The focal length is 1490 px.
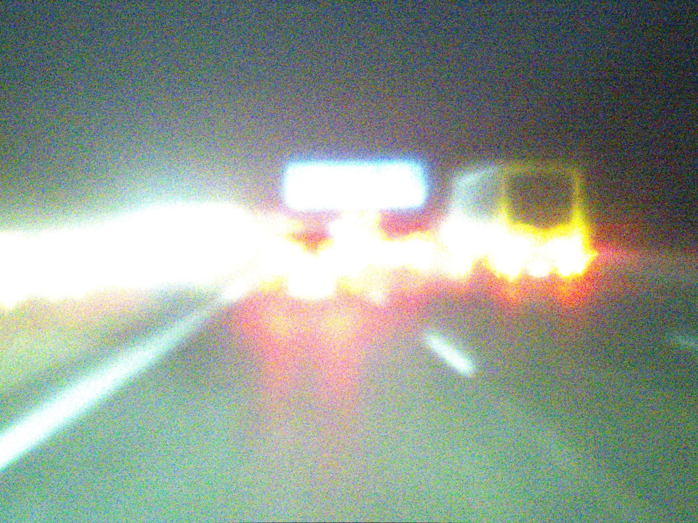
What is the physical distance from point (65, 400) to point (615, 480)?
5.77 m

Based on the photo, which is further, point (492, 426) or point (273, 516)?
point (492, 426)

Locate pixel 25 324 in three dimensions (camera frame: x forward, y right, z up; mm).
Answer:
(15984, -3460, -669)

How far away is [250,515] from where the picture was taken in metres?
8.16

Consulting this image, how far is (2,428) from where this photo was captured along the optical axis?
36.9 ft

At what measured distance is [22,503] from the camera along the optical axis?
8.51 meters

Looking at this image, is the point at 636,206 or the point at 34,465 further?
the point at 636,206

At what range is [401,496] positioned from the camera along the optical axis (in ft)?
29.2

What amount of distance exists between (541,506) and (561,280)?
39.8 meters

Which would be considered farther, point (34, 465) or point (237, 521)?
point (34, 465)

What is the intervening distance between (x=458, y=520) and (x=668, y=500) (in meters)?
1.51

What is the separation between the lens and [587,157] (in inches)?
1880

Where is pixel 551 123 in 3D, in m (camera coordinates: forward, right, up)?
(47.54, 6.44, 4.34)

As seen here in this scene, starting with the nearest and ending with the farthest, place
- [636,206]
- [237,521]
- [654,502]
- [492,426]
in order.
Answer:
[237,521], [654,502], [492,426], [636,206]

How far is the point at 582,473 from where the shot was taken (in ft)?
31.8

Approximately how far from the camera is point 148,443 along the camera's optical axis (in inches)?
423

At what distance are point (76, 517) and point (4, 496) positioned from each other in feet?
3.08

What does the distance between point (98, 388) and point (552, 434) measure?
200 inches

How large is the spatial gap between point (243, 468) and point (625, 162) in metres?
39.2

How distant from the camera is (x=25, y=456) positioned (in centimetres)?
1027

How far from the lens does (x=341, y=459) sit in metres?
10.1

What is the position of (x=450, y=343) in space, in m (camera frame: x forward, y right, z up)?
(21.06, 1.43, -1.14)

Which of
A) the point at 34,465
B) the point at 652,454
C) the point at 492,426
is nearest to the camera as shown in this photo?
the point at 34,465
